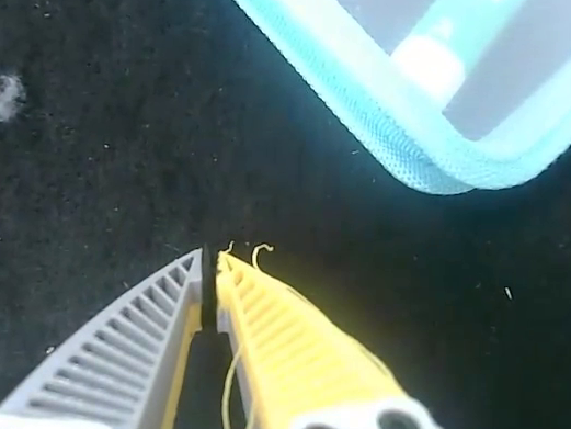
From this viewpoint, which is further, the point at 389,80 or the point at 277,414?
the point at 389,80

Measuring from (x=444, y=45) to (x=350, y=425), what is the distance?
0.328 feet

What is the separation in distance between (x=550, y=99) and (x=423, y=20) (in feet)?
0.135

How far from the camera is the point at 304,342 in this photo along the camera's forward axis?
0.098 metres

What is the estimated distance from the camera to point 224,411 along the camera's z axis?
5.54 inches

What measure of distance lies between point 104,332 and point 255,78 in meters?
0.086

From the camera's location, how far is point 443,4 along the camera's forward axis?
13.6 cm

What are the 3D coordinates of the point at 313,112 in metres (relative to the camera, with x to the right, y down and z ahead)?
(0.009, -0.031, 0.149)

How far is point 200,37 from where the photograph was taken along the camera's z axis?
0.148m

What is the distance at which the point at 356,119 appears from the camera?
0.144m

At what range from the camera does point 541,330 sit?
0.488 ft

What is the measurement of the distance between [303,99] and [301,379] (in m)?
0.087

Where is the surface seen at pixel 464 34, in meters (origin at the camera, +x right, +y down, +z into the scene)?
(0.047, -0.047, 0.133)

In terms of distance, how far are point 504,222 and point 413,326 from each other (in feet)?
0.134

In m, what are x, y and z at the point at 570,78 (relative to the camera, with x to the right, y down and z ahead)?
(0.079, -0.038, 0.143)

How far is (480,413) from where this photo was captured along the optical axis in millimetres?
146

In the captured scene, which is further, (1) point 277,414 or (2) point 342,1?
(2) point 342,1

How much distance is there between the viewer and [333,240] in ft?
0.479

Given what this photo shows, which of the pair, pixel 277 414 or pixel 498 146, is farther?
pixel 498 146

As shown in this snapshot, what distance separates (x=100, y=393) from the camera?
0.084 metres

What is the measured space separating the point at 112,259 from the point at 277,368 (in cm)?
7.0
